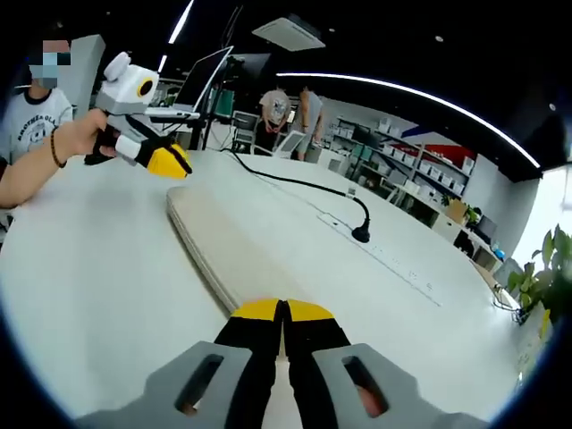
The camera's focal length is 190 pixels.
**Question:** I'd like the distance from the camera to point (193, 306). Measure in centimeters. Leave out the unit.
**Answer:** 12.7

**Question:** Tell me which of point (424, 175) and the case located at (241, 241) sits nearer to the lens.
**Answer:** case located at (241, 241)

**Question:** Looking at this photo, what's the depth of point (336, 282) in centimeters? Leave out the unit.
**Answer:** 20.7

**Question:** Tell me the distance between the camera and point (445, 201). Measure in centimeters. Leave out the unit.
**Answer:** 206.6

**Question:** Can you tell how far point (135, 308) is from the camera in centimeters? Leave out the unit.
**Answer:** 9.9

**Question:** Please estimate how far point (135, 308) lies from the case located at (241, 241). Measure in centimeters. Leave out the unit.
**Answer:** 11.6

**Question:** Using depth, how far is point (282, 118) from point (336, 282) in centimeters? Leave out the unit.
**Answer:** 271.5

**Question:** Quick one: depth of point (282, 118) in centimeters? Leave out the unit.
**Answer:** 249.1

